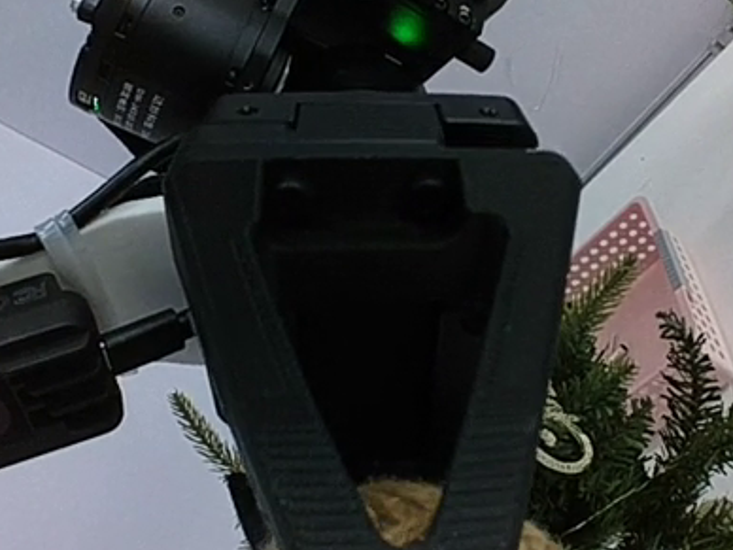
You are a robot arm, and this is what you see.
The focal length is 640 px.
### Give me the range from the camera to the spot at <4, 61>.
Roughly 32 in

### How far off is the spot at <135, 420> from whoever took this picture?
Roughly 28 in

### What's the straight distance from the spot at <4, 61> over to the spot at <682, 99>?
Roughly 37 in

### Distance from the spot at <716, 305> to the spot at <237, 46>?
Roughly 22 in

### Please compute the straight-line distance between the spot at <439, 182> and the spot at <135, 420>.
Roughly 28 in

### Order the spot at <439, 182> and the spot at <401, 520> by distance to the camera: which is closest?
The spot at <401, 520>

### Answer this for the image: the spot at <237, 46> closer to the camera than the spot at <716, 305>?
Yes

### How far is the spot at <682, 99> from where the picture was taken?
Roughly 29 in

